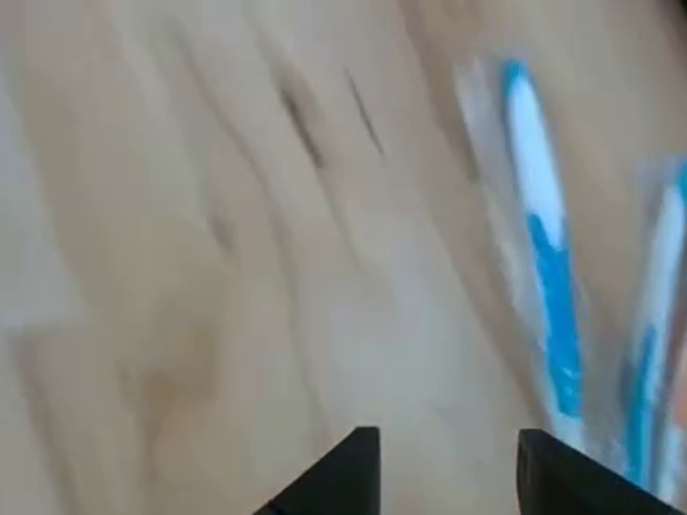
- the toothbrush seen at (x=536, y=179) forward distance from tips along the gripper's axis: 11.0 centimeters
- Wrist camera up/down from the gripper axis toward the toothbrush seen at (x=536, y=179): up
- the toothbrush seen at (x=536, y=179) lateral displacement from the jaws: 3.6 centimeters right
